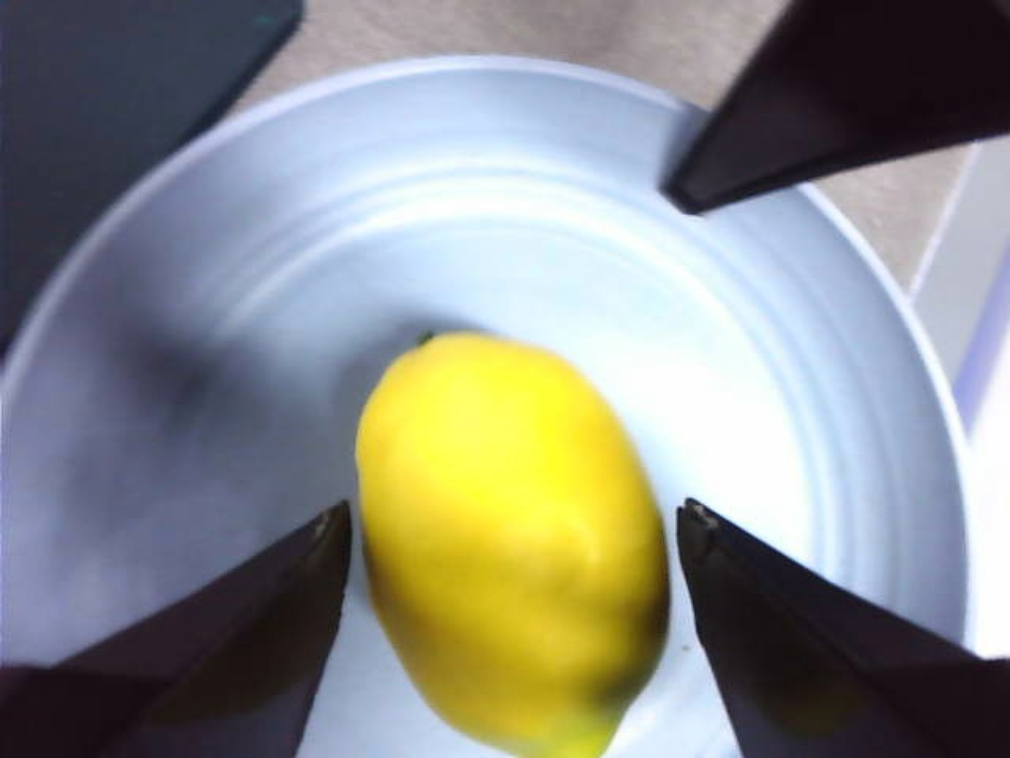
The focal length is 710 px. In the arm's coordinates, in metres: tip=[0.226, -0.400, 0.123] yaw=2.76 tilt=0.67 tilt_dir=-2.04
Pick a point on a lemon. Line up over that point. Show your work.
Lemon: at (507, 539)
Spot straight below the gripper: (522, 552)
Error right in the image ≈ -0.003 m
Error up in the image ≈ 0.002 m
Image right, in the arm's axes = (cos(yaw), sin(yaw)) = (cos(2.76), sin(2.76)) = (-0.928, 0.372)
Image up, in the arm's axes = (-sin(yaw), cos(yaw)) = (-0.372, -0.928)
Move = error right × image right + error up × image up = -0.003 × (-0.928, 0.372) + 0.002 × (-0.372, -0.928) = (0.002, -0.003) m
New position = tip + move = (0.226, -0.400) + (0.002, -0.003) = (0.228, -0.403) m
Length of the move = √(0.002² + (-0.003)²) = 0.004 m
Lined up to begin with (within 0.02 m)? 0.004 < 0.02, so yes
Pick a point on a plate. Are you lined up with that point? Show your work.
Plate: at (633, 206)
Spot straight below the gripper: (522, 552)
Error right in the image ≈ 0.035 m
Error up in the image ≈ 0.096 m
Image right, in the arm's axes = (cos(yaw), sin(yaw)) = (cos(2.76), sin(2.76)) = (-0.928, 0.372)
Image up, in the arm's axes = (-sin(yaw), cos(yaw)) = (-0.372, -0.928)
Move = error right × image right + error up × image up = 0.035 × (-0.928, 0.372) + 0.096 × (-0.372, -0.928) = (-0.068, -0.076) m
New position = tip + move = (0.226, -0.400) + (-0.068, -0.076) = (0.158, -0.476) m
Length of the move = √((-0.068)² + (-0.076)²) = 0.102 m
Lined up (within 0.02 m)? 0.102 ≥ 0.02, so no
